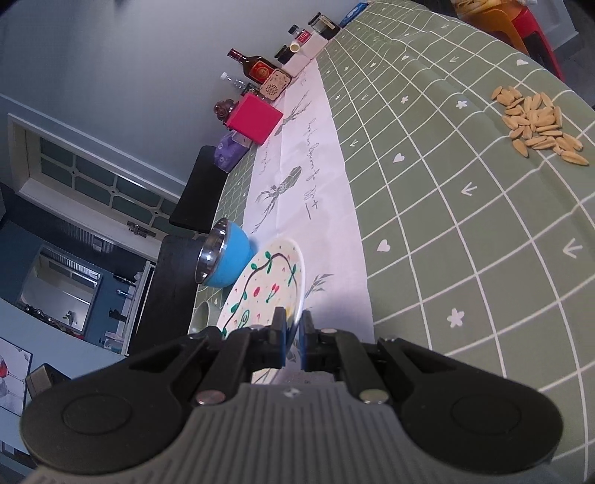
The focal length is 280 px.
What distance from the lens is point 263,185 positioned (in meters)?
0.59

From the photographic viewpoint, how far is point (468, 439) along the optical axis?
0.122ft

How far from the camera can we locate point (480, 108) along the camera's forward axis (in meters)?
0.20

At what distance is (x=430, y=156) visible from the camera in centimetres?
24.2

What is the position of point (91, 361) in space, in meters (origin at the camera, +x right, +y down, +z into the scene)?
(-1.253, 0.685, 1.298)

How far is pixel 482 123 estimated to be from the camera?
0.641 feet

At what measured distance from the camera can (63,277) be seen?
256.4 centimetres

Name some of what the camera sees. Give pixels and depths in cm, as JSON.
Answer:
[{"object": "blue bowl", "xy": [225, 263], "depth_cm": 43.0}, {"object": "green checked tablecloth", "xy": [465, 242], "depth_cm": 18.3}]

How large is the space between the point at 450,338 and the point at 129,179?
1.61 metres

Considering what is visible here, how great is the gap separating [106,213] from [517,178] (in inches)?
89.76

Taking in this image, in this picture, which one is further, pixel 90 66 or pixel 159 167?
pixel 159 167

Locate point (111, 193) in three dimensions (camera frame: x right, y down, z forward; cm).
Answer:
(-126.0, -40.1, 160.2)

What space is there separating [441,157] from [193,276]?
2.249ft

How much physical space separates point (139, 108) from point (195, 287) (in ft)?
2.96

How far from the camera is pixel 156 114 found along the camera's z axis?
1040mm

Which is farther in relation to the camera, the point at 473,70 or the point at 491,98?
the point at 473,70

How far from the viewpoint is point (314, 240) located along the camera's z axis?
350 mm
